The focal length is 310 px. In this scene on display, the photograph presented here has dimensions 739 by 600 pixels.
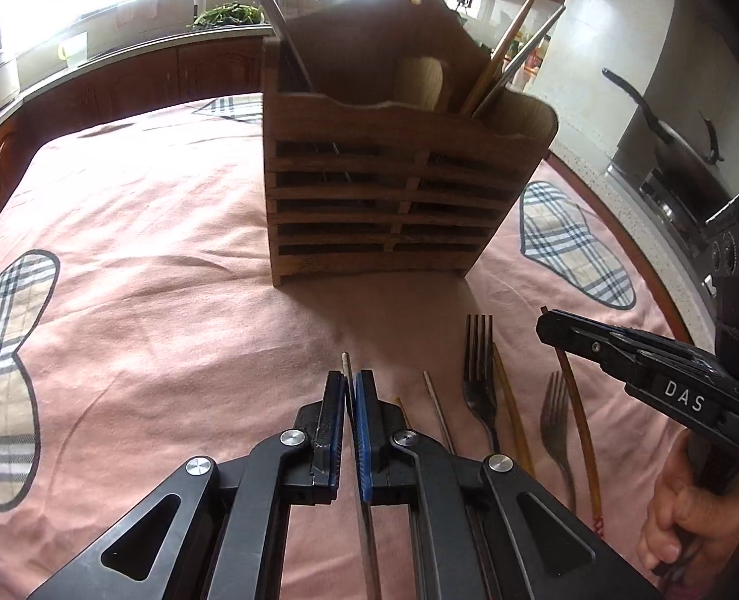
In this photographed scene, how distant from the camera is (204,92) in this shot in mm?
825

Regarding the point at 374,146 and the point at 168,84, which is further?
the point at 168,84

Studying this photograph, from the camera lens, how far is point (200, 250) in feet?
0.582

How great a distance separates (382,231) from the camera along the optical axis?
0.544 ft

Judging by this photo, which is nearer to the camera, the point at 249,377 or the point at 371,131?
the point at 371,131

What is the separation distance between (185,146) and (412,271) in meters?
0.262

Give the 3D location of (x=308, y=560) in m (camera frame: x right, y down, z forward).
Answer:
(-0.024, 0.115, 0.097)

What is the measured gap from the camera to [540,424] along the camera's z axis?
161mm

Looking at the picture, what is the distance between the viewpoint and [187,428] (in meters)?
0.118

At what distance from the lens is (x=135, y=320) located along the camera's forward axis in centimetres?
13.9

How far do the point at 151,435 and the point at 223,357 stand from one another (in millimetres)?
58

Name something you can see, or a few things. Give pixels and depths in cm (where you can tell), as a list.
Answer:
- wooden utensil holder [390, 194]: 14.3 cm
- thin metal chopstick [344, 360]
- pink tablecloth [137, 323]: 13.9 cm

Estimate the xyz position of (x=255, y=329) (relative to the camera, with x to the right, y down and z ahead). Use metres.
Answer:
(-0.062, 0.016, 0.158)

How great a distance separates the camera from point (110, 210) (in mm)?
180

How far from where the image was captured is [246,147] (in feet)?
0.852

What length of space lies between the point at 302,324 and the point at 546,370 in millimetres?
167

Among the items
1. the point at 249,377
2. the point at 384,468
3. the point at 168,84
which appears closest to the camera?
the point at 384,468

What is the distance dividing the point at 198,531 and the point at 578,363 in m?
0.252
